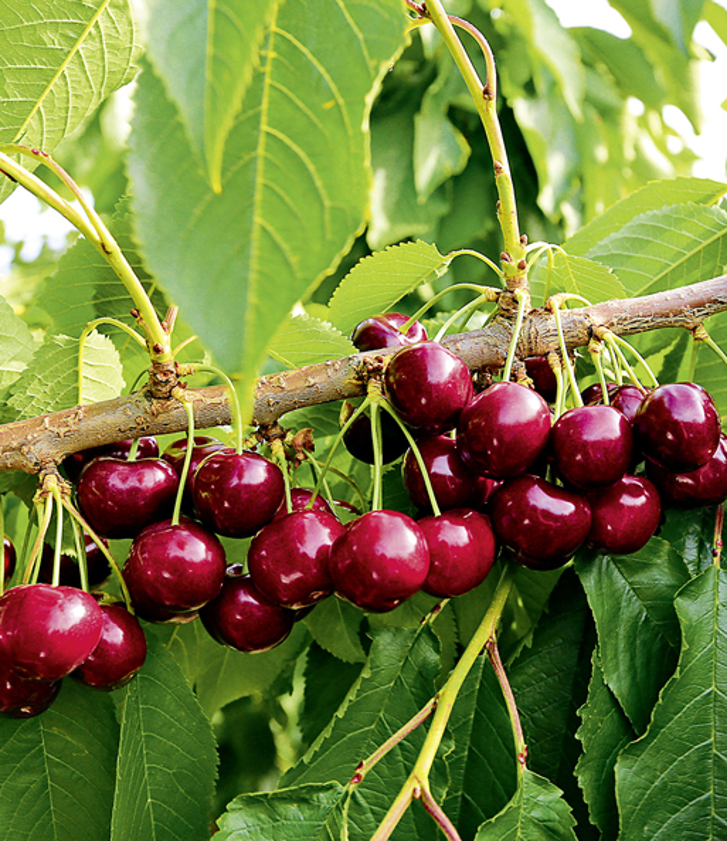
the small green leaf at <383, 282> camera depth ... 37.1 centimeters
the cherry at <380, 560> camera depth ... 27.1 centimeters
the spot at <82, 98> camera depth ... 32.1 centimeters
